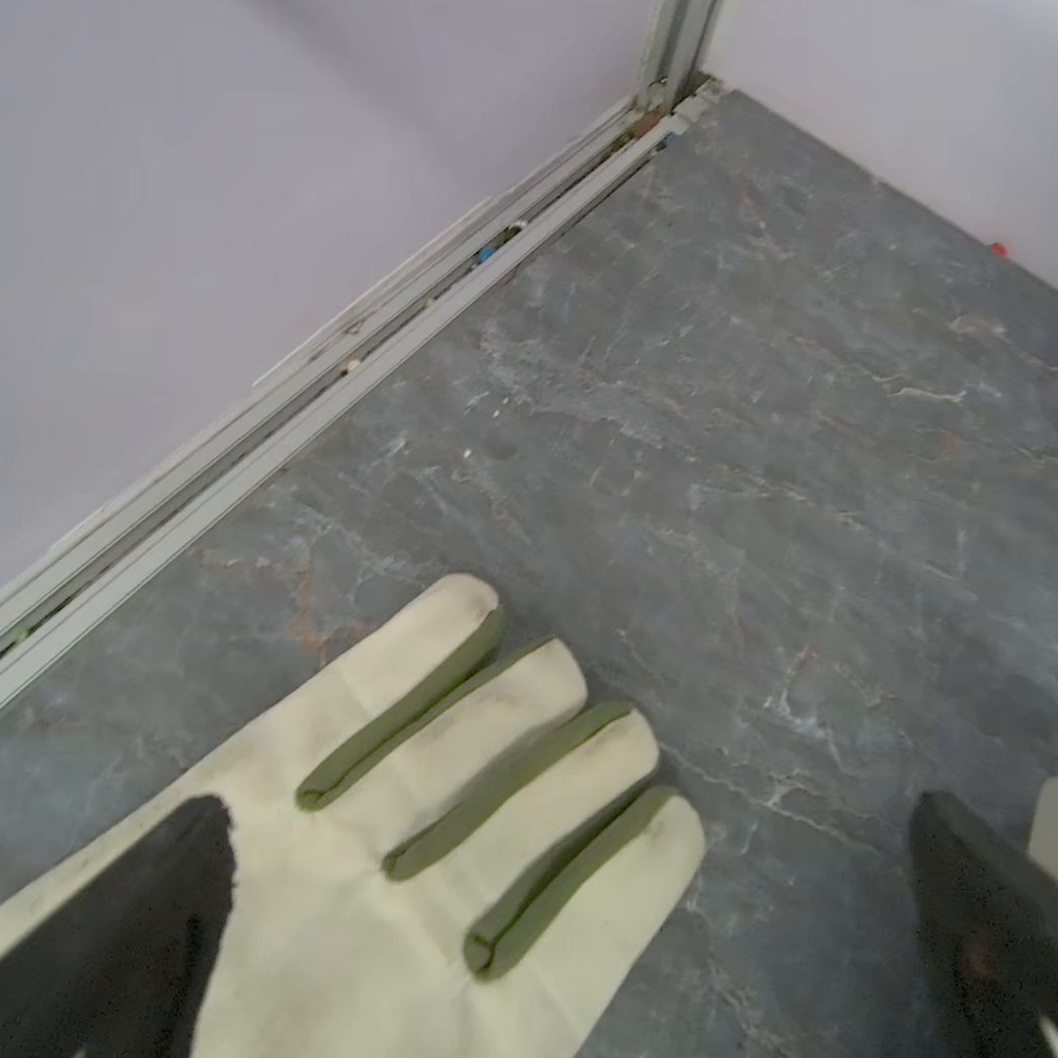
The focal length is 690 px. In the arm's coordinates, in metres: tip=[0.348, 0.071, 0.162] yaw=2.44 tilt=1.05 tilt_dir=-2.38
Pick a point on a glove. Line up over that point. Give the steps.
Glove: pixel (415, 849)
Going straight down, the gripper lands at: (472, 882)
Error right in the image ≈ -0.018 m
Error up in the image ≈ 0.009 m
Image right, in the arm's axes = (cos(yaw), sin(yaw)) = (cos(2.44), sin(2.44)) = (-0.764, 0.645)
Image up, in the arm's axes = (-sin(yaw), cos(yaw)) = (-0.645, -0.764)
Move = error right × image right + error up × image up = -0.018 × (-0.764, 0.645) + 0.009 × (-0.645, -0.764) = (0.008, -0.018) m
Goal = tip + move = (0.348, 0.071) + (0.008, -0.018) = (0.356, 0.053) m
Length of the move = √(0.008² + (-0.018)²) = 0.01970 m
Lined up to begin with (within 0.02 m)? 0.01970 < 0.02, so yes
